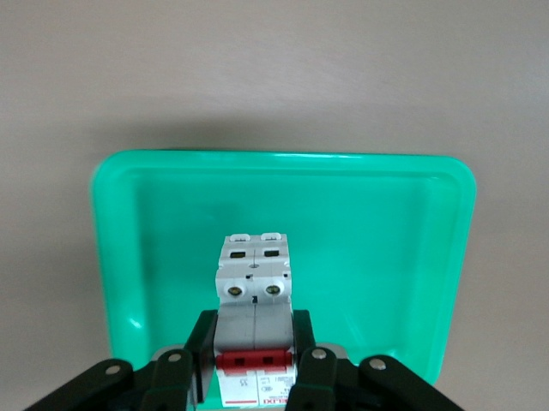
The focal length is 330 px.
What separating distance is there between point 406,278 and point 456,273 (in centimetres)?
5.1

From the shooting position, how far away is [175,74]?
27.4 cm

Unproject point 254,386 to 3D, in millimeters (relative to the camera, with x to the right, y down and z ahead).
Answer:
(-10, 79, 145)

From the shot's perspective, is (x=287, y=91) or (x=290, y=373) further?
(x=287, y=91)

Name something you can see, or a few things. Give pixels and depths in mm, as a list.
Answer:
- circuit breaker (255, 330): 145 mm

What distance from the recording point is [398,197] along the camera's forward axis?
320 millimetres

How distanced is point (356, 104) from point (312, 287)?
183mm

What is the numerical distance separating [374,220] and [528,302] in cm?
21.4

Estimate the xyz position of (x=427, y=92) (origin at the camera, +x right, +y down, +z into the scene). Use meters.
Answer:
(0.135, -0.102, 0.296)

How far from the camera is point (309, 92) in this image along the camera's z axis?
0.287 meters

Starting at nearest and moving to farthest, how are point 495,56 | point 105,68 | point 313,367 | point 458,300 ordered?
point 313,367, point 105,68, point 495,56, point 458,300

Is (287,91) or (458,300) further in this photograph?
(458,300)

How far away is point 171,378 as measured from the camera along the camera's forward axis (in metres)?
0.104

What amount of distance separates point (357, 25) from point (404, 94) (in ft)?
0.237

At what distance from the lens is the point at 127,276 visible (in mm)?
305

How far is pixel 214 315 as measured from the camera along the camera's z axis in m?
0.151

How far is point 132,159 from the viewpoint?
263 millimetres

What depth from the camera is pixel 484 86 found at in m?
0.299
